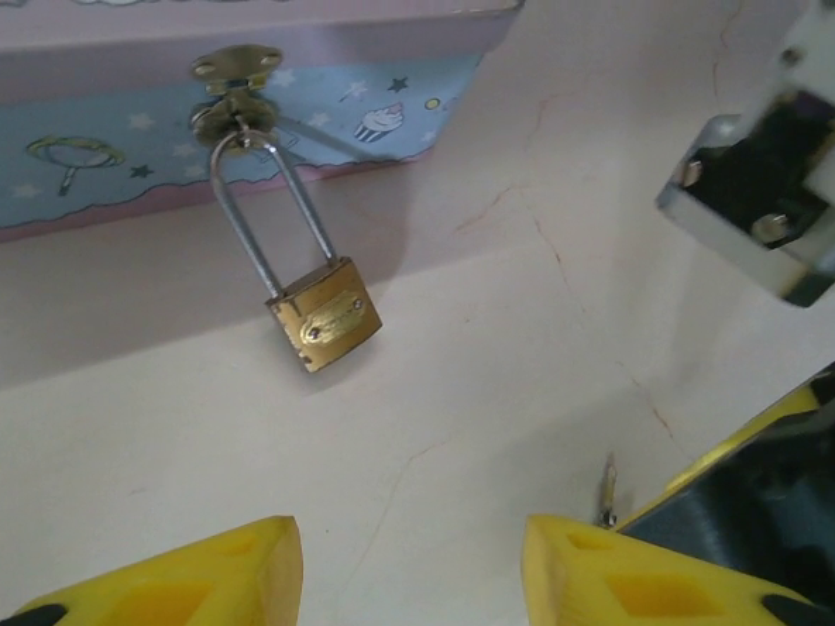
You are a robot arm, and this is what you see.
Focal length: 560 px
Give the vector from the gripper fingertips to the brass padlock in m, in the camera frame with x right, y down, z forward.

-0.026, -0.042, 0.076

